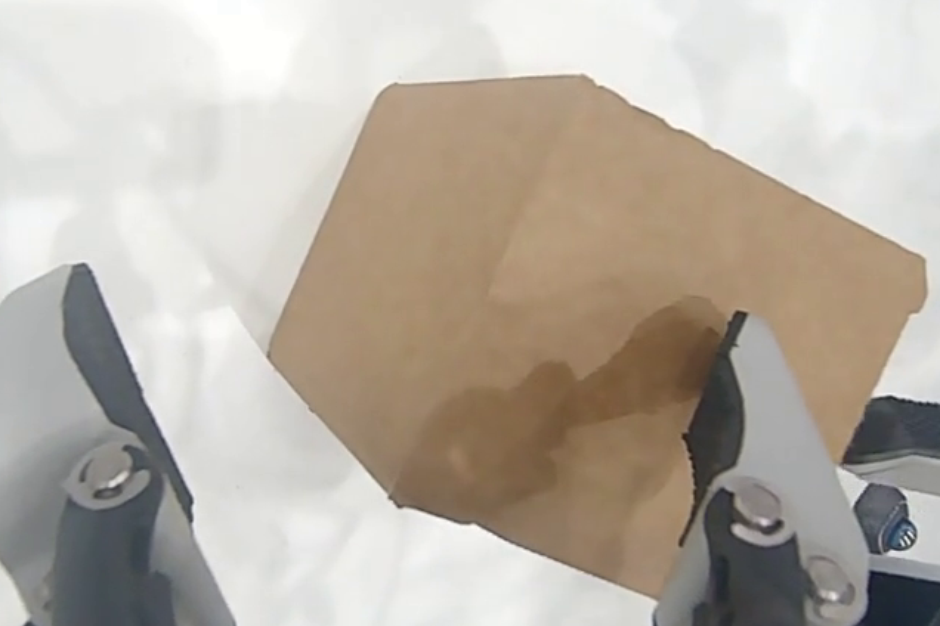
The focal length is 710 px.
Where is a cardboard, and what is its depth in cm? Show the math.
Pixel: (519, 284)
Edge pixels: (477, 522), (685, 134)
Span in pixels = √((685 − 477)² + (522 − 134)²) = 440 px
Actual span ≈ 7.6 cm
Depth = focal length × actual span ÷ span in pixels = 710 × 7.6 ÷ 440 = 12.3 cm
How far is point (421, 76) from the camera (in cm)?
18.9
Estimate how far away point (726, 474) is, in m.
0.093
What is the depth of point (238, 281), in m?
0.179
